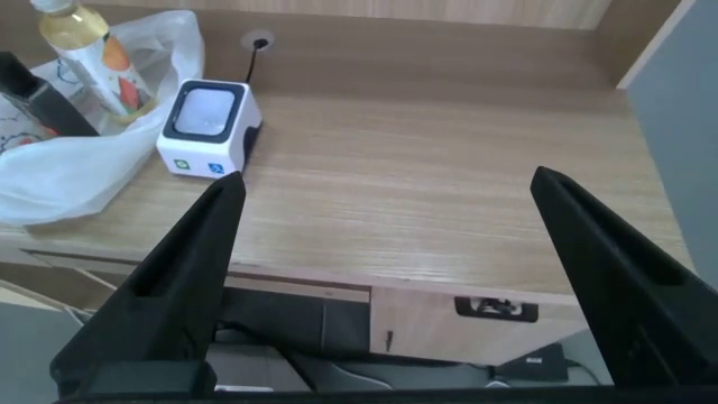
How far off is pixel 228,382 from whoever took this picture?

roughly 97.9 cm

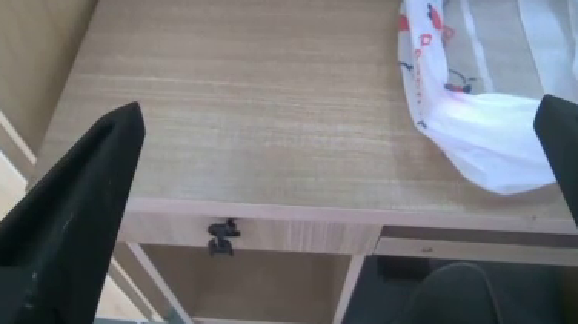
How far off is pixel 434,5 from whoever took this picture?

roughly 52.2 cm

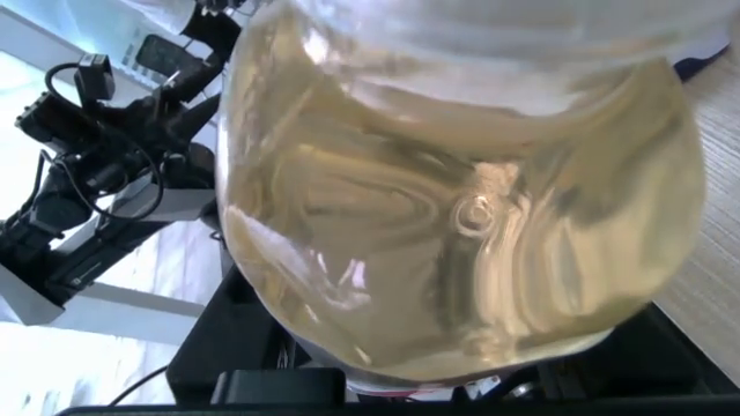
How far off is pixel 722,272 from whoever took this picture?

roughly 31.4 cm

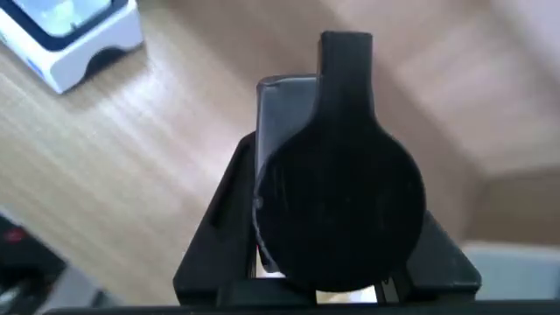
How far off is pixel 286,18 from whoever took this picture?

roughly 40.6 cm

